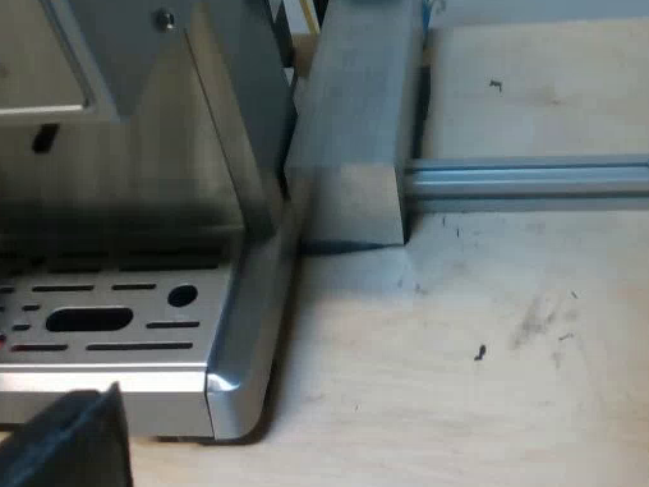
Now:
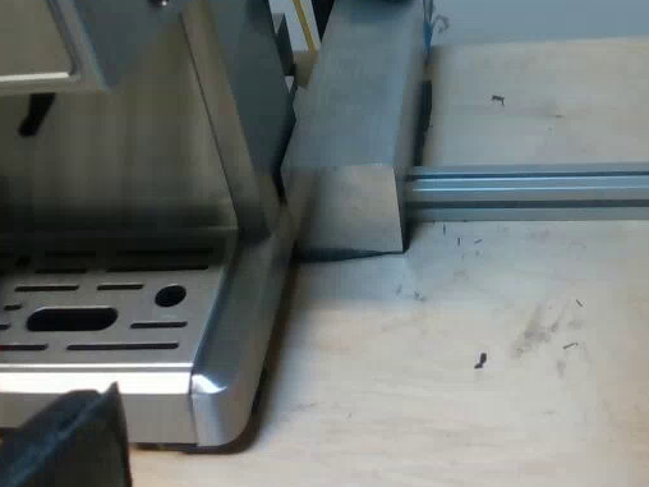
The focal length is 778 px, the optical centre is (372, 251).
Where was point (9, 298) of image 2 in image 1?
[27, 298]
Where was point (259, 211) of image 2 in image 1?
[265, 211]
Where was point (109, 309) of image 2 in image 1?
[124, 309]
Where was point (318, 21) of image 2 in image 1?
[317, 5]
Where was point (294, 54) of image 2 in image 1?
[293, 39]
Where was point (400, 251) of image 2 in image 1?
[401, 243]
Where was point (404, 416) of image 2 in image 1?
[407, 407]
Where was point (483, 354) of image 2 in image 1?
[482, 346]
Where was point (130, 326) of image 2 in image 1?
[146, 326]
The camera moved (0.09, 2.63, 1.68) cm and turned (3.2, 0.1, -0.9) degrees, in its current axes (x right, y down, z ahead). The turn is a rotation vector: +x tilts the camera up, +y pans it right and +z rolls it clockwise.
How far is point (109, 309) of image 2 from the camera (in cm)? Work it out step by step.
Match in image 1: (124, 309)
Lens distortion: small
Without the rotation = (124, 309) rotated by (-3.2, -0.1, 0.9) degrees = (120, 349)
Disparity in y = 349 − 309 = 40 px
Pixels from centre = 349 − 251 = 98 px
Depth = (focal length × move down − pixels from centre × move ahead) / disparity = (778 × 2.63 − 98 × 1.68) / 40 = (2046.14 − 164.64) / 40 = 1881.5 / 40 = 47.0 cm
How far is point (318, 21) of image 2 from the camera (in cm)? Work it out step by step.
Match in image 1: (317, 5)
Lens distortion: small
Without the rotation = (317, 5) rotated by (-3.2, -0.1, 0.9) degrees = (320, 51)
Disparity in y = 51 − 21 = 30 px
Pixels from centre = 51 − 251 = -200 px
Depth = (focal length × move down − pixels from centre × move ahead) / disparity = (778 × 2.63 − (-200) × 1.68) / 30 = (2046.14 − (-336)) / 30 = 2382.14 / 30 = 79.4 cm
